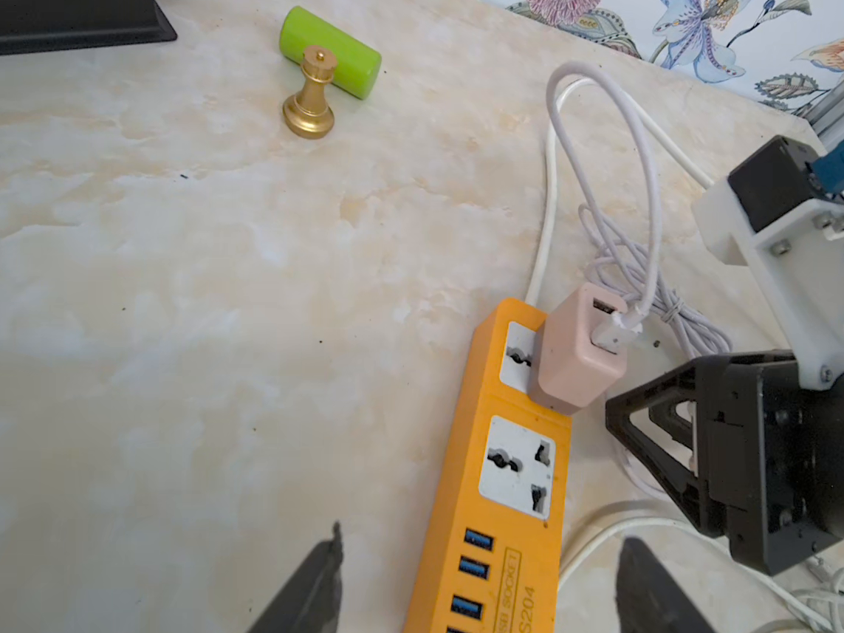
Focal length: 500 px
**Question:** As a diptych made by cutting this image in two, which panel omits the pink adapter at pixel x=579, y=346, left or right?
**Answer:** left

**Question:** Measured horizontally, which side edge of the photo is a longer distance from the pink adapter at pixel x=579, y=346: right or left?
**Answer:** left

